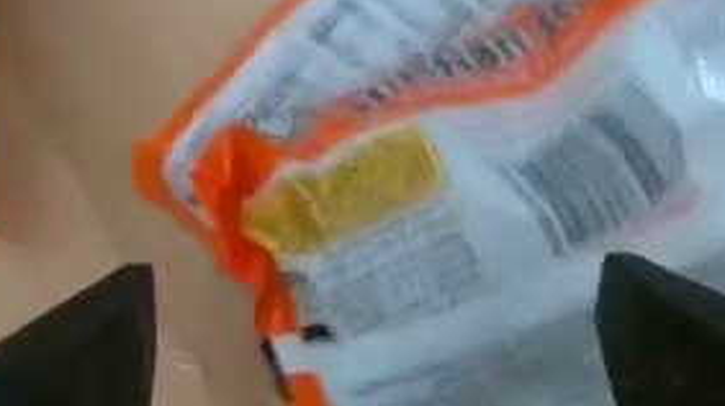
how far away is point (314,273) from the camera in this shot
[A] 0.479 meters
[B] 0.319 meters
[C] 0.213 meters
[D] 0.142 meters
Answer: [D] 0.142 meters
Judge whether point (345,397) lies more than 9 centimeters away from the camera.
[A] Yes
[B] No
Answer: [A] Yes
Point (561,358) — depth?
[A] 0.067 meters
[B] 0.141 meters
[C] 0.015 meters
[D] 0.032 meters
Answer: [B] 0.141 meters
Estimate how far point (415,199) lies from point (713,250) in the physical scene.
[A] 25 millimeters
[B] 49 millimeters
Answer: [B] 49 millimeters
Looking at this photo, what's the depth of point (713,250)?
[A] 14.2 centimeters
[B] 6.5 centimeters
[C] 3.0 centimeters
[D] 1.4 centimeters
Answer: [A] 14.2 centimeters
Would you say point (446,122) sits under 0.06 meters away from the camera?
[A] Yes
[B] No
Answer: [B] No
